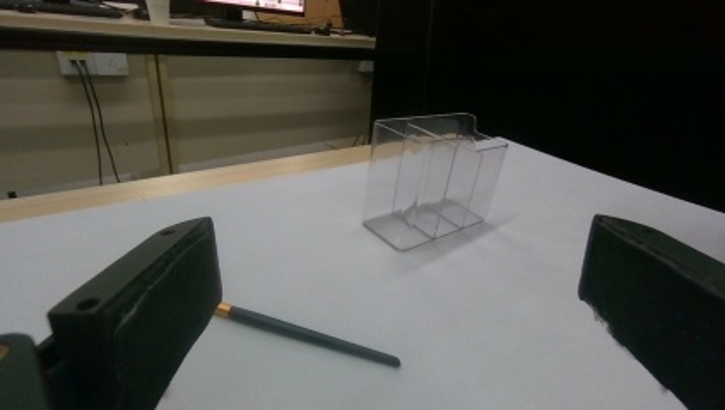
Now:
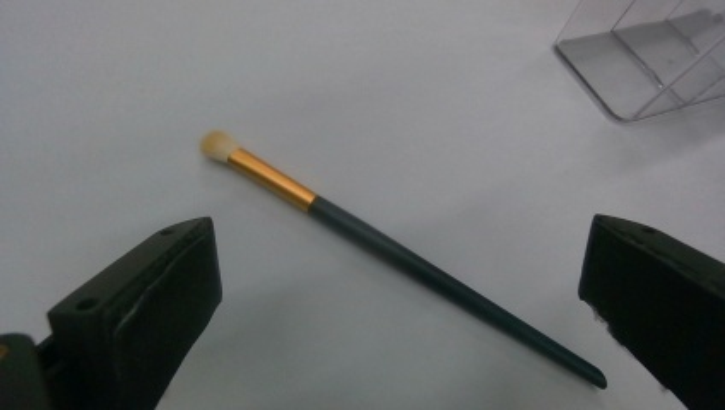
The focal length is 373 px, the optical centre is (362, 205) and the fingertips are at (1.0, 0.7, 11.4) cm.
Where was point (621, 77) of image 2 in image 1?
[400, 231]
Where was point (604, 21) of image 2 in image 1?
[385, 208]
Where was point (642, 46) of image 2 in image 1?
[410, 217]
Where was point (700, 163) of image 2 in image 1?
[445, 263]
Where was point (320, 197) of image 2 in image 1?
[234, 306]
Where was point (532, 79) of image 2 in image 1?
[352, 240]
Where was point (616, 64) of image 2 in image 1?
[396, 226]
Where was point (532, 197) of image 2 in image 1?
[356, 291]
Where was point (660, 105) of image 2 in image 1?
[422, 240]
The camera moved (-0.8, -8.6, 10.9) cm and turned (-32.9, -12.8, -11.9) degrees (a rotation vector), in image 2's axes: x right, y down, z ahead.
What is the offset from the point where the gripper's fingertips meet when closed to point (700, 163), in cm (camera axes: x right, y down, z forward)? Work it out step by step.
In image 1: (445, 263)
Lens distortion: small
Corrected for the turn = (445, 263) rotated by (32.9, 12.8, 11.9) degrees = (558, 64)
Parallax in x = 558 - 700 = -142 px
Pixels from centre = 558 - 362 = 196 px
Depth = (focal length * move right - pixels from centre * move ahead) / parallax = (373 * (-0.8) - 196 * 10.9) / (-142) = (-298.4 - 2136.4) / (-142) = -2434.8 / (-142) = 17.1 cm
Right of the camera ~ 15.7 cm
Down from the camera ~ -2.0 cm
Offset = (right, down, depth) - fingertips = (15.7, -2.0, 17.1) - (1.0, 0.7, 11.4) = (14.7, -2.7, 5.7) cm
If I closed now, would that point be between the fingertips? no
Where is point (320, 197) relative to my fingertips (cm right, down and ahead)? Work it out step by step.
In image 1: (234, 306)
Lens distortion: small
Corrected for the turn = (234, 306) rotated by (32.9, 12.8, 11.9) degrees = (326, 67)
Parallax in y = 67 - 197 = -130 px
Pixels from centre = 67 - 205 = -138 px
Depth = (focal length * move down - pixels from centre * move ahead) / parallax = (373 * (-8.6) - (-138) * 10.9) / (-130) = (-3207.8 - (-1504.2)) / (-130) = -1703.6 / (-130) = 13.1 cm
Right of the camera = (x - centre x) * depth / focal length = (320 - 362) * 13.1 / 373 = -1.5 cm
Down from the camera = (y - centre y) * depth / focal length = (197 - 205) * 13.1 / 373 = -0.3 cm
Offset = (right, down, depth) - fingertips = (-1.5, -0.3, 13.1) - (1.0, 0.7, 11.4) = (-2.5, -1.0, 1.7) cm
If I closed now, would that point be between the fingertips? no
